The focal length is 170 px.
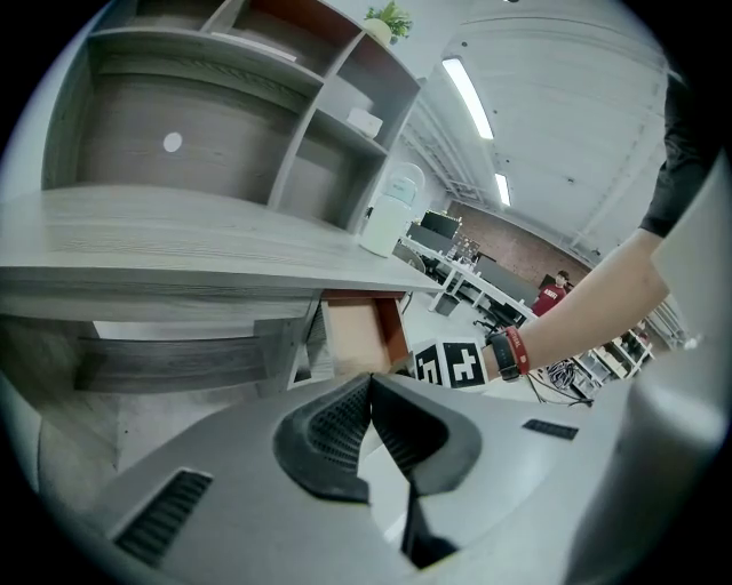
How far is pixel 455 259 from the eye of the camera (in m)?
2.277

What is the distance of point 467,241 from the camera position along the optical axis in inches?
85.20

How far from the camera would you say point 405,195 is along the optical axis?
0.334 meters

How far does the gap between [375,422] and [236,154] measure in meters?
0.581

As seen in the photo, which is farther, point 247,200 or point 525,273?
point 525,273

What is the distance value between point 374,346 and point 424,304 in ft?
7.901

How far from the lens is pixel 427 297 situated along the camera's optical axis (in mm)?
2946

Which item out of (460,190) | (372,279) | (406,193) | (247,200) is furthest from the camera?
(460,190)

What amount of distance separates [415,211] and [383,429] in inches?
193.46

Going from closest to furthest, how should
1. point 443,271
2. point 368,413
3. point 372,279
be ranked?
point 368,413
point 372,279
point 443,271

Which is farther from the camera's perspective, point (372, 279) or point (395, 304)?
point (395, 304)

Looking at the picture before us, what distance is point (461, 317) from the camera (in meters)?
2.819

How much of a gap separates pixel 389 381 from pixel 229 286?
0.128 meters

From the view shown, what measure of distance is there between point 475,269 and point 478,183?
9.898 ft

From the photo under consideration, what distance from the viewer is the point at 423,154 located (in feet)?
10.165

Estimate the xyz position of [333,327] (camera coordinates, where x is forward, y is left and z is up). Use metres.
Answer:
(0.295, 0.058, -0.064)

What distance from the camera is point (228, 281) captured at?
10.6cm

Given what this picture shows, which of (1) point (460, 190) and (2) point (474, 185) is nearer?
(2) point (474, 185)

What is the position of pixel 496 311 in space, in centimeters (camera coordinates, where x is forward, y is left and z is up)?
(245.3, -216.0, -34.3)

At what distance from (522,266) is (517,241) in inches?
26.67

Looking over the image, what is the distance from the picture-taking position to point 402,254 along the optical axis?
70.62 inches

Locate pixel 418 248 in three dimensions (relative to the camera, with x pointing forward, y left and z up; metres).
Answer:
(2.548, -0.792, 0.650)

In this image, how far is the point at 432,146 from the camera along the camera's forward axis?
110.48 inches
